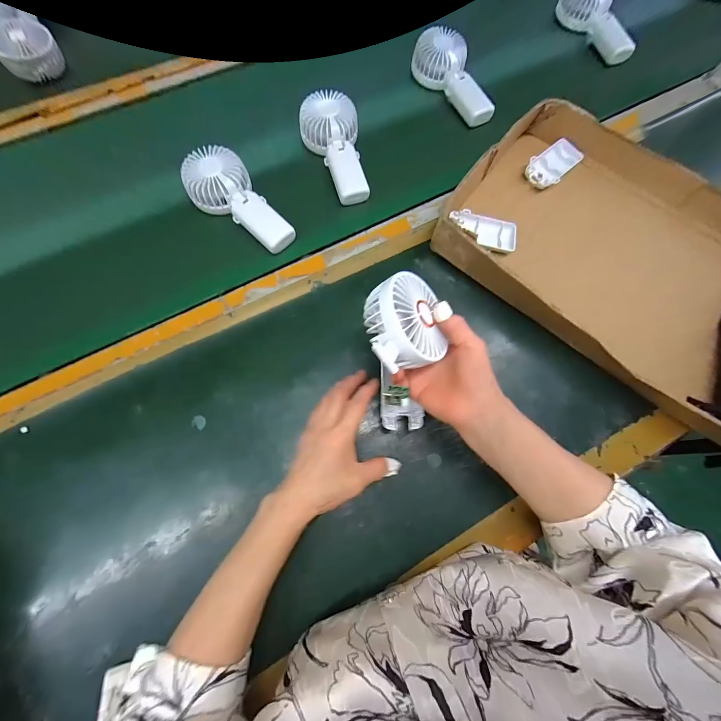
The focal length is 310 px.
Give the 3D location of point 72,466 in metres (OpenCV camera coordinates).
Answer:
(-0.321, 0.117, 0.345)

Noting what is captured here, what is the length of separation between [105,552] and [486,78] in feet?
3.490

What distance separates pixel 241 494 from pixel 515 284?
0.396 metres

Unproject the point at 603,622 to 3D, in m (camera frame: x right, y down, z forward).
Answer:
(0.140, 0.152, 0.179)

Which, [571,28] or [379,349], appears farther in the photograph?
[571,28]

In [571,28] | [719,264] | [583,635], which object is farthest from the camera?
[571,28]

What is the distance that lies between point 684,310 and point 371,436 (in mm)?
471

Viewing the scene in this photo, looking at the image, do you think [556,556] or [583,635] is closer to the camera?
[583,635]

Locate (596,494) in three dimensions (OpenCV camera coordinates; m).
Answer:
(0.205, 0.117, 0.270)

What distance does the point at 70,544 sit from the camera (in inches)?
12.93

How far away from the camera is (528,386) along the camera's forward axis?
0.381 meters

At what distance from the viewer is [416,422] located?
1.088 feet

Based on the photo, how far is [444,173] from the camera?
575 millimetres

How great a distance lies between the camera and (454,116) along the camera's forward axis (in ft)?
1.774

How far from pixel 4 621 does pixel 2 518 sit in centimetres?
9.8

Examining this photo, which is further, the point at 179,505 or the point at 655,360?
the point at 655,360

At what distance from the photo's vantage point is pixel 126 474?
1.131 feet

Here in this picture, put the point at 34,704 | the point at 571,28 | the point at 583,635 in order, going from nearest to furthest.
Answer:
1. the point at 583,635
2. the point at 34,704
3. the point at 571,28

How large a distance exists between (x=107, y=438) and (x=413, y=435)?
35.1 cm

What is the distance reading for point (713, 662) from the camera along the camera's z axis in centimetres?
14.7

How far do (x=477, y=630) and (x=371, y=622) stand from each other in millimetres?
78

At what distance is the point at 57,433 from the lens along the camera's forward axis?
352 mm

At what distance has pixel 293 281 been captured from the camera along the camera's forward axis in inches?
16.29
